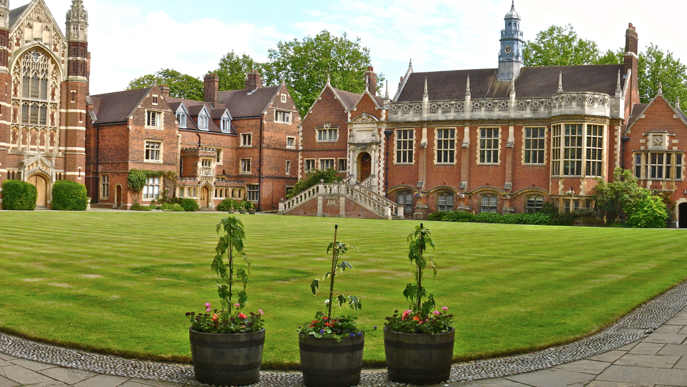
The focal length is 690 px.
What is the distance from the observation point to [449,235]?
2691 centimetres

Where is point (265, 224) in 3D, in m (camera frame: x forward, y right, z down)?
(32.75, -3.70, 1.47)

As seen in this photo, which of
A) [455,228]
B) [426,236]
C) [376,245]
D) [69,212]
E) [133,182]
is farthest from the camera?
[133,182]

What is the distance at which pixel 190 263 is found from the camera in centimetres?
1533

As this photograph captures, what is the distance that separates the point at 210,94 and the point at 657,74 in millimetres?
41181

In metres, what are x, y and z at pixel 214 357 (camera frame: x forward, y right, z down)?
(7.09, -1.34, 1.69)

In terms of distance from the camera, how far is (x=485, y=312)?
1083 centimetres

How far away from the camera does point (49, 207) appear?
168ft

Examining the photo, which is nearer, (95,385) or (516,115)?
(95,385)

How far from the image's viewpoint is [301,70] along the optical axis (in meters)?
72.9

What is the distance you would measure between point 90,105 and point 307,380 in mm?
55485

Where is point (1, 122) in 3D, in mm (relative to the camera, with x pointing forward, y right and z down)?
(50082, -25121, -5244)

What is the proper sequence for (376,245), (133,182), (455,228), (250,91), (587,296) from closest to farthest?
(587,296) < (376,245) < (455,228) < (133,182) < (250,91)

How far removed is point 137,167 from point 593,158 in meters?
33.3

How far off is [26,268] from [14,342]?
19.2ft

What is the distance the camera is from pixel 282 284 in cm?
1263

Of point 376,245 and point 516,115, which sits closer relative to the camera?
point 376,245

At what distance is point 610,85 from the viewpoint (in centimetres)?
4688

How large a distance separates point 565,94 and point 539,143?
3.72m

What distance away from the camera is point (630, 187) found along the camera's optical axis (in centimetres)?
4257

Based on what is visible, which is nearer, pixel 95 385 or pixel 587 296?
pixel 95 385

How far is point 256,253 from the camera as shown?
58.4 feet

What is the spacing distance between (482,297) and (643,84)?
59433 millimetres
